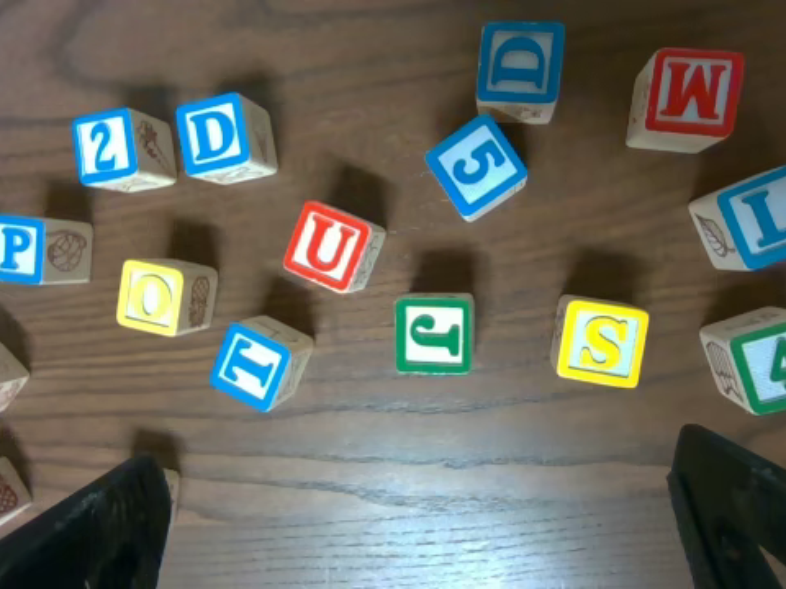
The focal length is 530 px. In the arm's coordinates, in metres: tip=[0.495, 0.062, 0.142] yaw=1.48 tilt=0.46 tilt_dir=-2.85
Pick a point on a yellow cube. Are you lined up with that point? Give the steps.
Yellow cube: pixel (600, 326)
Spot straight below the gripper: (458, 378)
Gap right in the picture ≈ 0.052 m
Gap up in the picture ≈ 0.022 m
Picture right, in the arm's axes = (cos(yaw), sin(yaw)) = (cos(1.48), sin(1.48)) = (0.091, 0.996)
Picture up, in the arm's axes = (-sin(yaw), cos(yaw)) = (-0.996, 0.091)
Move = gap right × picture right + gap up × picture up = 0.052 × (0.091, 0.996) + 0.022 × (-0.996, 0.091) = (-0.017, 0.054) m
Target = tip + move = (0.495, 0.062) + (-0.017, 0.054) = (0.478, 0.116) m
Distance to move = √((-0.017)² + 0.054²) = 0.057 m
Lined up (within 0.02 m)? 0.057 ≥ 0.02, so no
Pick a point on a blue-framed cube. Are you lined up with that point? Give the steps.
Blue-framed cube: pixel (524, 46)
Spot straight below the gripper: (458, 378)
Gap right in the picture ≈ 0.024 m
Gap up in the picture ≈ 0.126 m
Picture right, in the arm's axes = (cos(yaw), sin(yaw)) = (cos(1.48), sin(1.48)) = (0.091, 0.996)
Picture up, in the arm's axes = (-sin(yaw), cos(yaw)) = (-0.996, 0.091)
Move = gap right × picture right + gap up × picture up = 0.024 × (0.091, 0.996) + 0.126 × (-0.996, 0.091) = (-0.123, 0.035) m
Target = tip + move = (0.495, 0.062) + (-0.123, 0.035) = (0.372, 0.097) m
Distance to move = √((-0.123)² + 0.035²) = 0.128 m
Lined up (within 0.02 m)? 0.128 ≥ 0.02, so no
